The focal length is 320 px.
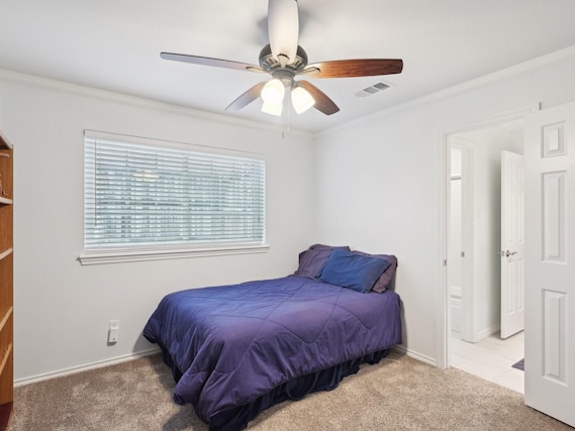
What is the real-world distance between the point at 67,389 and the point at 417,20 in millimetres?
3420

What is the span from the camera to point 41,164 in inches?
101

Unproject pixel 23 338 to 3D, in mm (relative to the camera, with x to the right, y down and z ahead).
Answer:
(-2024, 947, 2504)

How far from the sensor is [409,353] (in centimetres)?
302

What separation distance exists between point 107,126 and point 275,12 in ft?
6.81

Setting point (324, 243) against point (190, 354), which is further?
point (324, 243)

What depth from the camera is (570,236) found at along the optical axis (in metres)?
1.97

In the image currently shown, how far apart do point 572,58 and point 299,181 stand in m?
2.69

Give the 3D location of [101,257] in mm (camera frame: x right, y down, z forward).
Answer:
(-1596, 365, 2794)

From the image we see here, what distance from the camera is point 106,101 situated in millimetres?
2830

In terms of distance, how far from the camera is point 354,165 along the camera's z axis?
11.9ft

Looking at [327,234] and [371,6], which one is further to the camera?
[327,234]

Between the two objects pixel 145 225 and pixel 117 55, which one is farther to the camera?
pixel 145 225

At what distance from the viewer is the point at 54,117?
2.62 meters

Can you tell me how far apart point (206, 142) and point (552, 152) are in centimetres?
288

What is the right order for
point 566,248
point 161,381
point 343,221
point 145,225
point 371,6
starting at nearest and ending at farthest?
point 371,6, point 566,248, point 161,381, point 145,225, point 343,221

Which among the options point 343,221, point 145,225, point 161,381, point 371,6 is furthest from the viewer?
point 343,221

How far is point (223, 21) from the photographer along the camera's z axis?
5.91 ft

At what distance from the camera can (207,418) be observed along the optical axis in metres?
1.81

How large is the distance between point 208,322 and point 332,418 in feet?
3.31

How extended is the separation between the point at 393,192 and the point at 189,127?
2133 millimetres

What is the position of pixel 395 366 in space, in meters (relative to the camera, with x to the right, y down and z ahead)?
(0.94, 1.31, 2.79)

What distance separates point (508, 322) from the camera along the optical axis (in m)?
3.43
